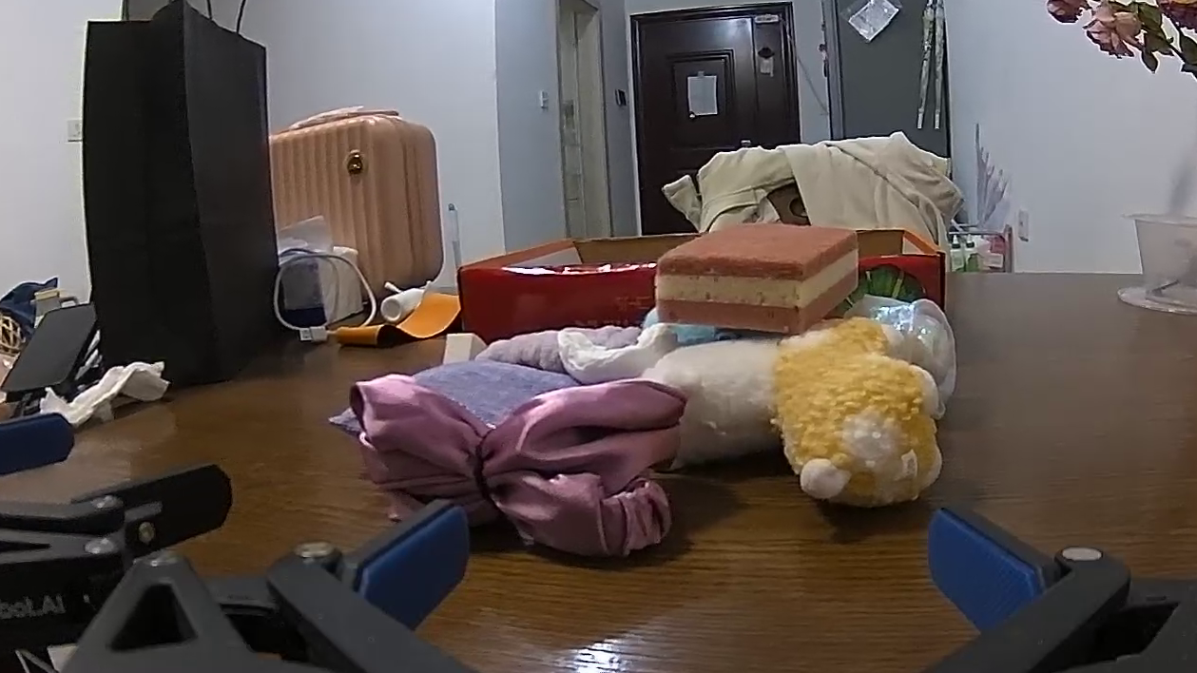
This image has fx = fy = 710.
**Question:** In standard image coordinates, is the x value of the yellow-and-white plush toy greater than half the image width?
A. no
B. yes
**Answer:** B

**Question:** In the camera image, which way should you not move to go from the yellow-and-white plush toy toward the purple satin bow, left or right?
A. right
B. left
**Answer:** A

